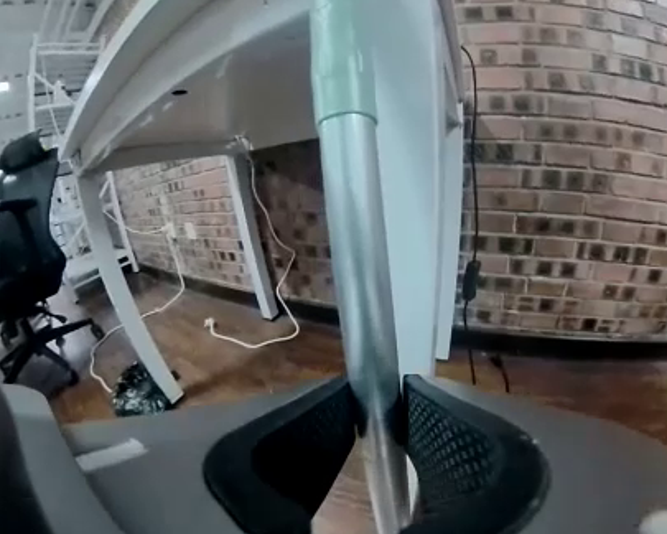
Query: Check if the spot at pixel (516, 248) is closer to camera than the spot at pixel (356, 259). (yes/no)
Result: no
Query: i need the depth for the spot at pixel (162, 309)
Report lengths in centimeters.
Result: approx. 131.1 centimeters
Query: Are the camera and the spot at pixel (489, 91) separated by more than 90 centimeters? (yes/no)
Result: no
Query: Compare the depth of the spot at pixel (498, 78) and the spot at pixel (410, 127); which is closer to the camera?
Result: the spot at pixel (410, 127)
